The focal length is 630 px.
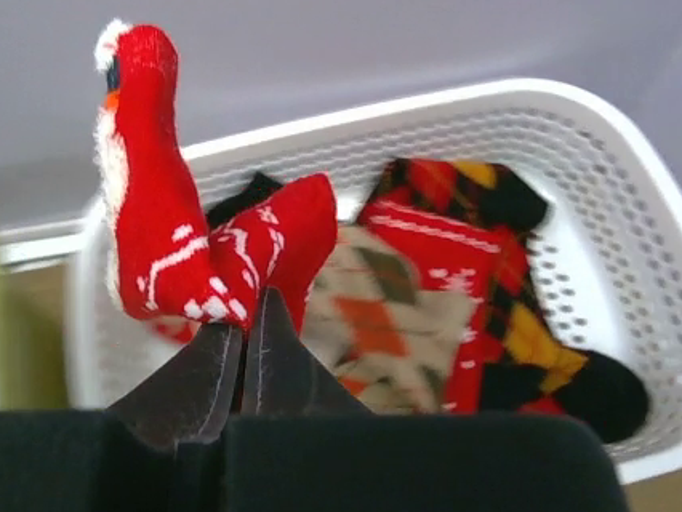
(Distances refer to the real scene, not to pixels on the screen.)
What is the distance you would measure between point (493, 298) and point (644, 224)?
0.330ft

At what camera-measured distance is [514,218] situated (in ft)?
1.44

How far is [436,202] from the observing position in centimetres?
42.8

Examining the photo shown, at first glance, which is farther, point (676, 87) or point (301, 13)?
point (676, 87)

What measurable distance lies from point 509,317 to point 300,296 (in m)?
0.29

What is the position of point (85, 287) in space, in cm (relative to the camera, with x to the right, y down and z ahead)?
(-14.4, 1.8, 34.2)

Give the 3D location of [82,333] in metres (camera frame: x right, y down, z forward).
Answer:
(-0.142, 0.043, 0.334)

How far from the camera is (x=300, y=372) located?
9.4 cm

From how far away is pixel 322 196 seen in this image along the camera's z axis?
14.7 cm

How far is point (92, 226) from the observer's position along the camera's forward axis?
0.35 meters

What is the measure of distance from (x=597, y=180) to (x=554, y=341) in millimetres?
109

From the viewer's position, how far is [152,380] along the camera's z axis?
0.297 ft

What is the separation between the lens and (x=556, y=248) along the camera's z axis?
454mm

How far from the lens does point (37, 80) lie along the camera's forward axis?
329 mm

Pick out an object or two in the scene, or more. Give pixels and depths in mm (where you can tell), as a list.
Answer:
- white mesh basket [658,250]
- red sock [162,232]: 118 mm

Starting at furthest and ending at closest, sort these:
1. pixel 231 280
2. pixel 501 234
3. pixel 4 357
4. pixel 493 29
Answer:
pixel 501 234, pixel 493 29, pixel 4 357, pixel 231 280

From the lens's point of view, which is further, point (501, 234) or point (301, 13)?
point (501, 234)

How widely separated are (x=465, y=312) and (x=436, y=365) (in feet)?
0.13
